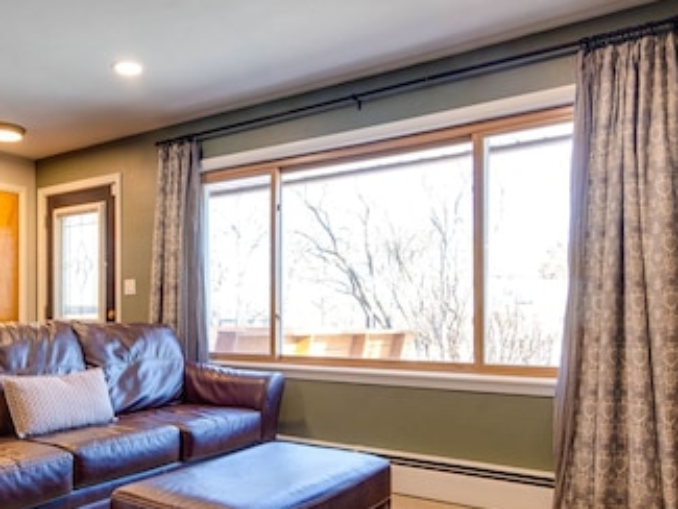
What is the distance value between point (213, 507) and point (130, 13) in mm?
2300

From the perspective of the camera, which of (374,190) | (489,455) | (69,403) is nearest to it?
(69,403)

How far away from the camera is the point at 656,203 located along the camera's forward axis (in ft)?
9.79

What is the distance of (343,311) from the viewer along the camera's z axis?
3.99 metres

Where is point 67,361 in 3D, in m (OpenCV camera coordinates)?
(-1.48, 0.58, 3.17)

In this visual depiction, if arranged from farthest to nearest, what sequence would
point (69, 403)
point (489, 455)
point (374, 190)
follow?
point (374, 190) > point (489, 455) > point (69, 403)

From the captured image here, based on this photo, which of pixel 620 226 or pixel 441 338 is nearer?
pixel 620 226

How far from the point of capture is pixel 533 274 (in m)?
3.46

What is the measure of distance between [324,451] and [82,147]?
3751 mm

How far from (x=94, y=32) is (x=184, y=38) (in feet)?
1.47

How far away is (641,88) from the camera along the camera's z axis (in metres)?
3.10

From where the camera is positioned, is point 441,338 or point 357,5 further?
point 441,338

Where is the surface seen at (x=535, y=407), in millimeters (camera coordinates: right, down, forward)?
(959, 784, 3257)

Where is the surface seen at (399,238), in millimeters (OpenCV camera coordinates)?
(335, -75, 3876)

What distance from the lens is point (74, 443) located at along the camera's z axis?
246 centimetres

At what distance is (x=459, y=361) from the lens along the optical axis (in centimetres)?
356

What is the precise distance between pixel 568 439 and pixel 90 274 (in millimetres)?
3782

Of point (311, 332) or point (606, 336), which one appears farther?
point (311, 332)

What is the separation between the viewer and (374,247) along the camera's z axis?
13.0ft

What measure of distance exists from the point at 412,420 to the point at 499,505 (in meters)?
0.62

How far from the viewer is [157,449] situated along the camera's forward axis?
2808 mm

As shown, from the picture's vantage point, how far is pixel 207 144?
4.48m

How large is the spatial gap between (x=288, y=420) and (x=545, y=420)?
5.08 ft
